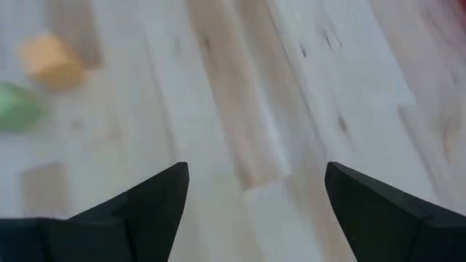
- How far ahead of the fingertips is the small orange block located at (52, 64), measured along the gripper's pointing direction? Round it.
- Still 9 cm.
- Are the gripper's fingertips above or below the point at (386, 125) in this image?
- In the image, the gripper's fingertips are below the point at (386, 125).
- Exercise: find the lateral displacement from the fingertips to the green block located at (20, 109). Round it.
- From here, 18 cm left.
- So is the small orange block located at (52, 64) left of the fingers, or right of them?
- Should be left.
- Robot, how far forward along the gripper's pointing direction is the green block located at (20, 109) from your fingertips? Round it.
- 8 cm along the approach axis.
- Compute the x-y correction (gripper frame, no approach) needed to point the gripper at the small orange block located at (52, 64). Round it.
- Go 16 cm left and 4 cm up.
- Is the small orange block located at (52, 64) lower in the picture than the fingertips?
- No.
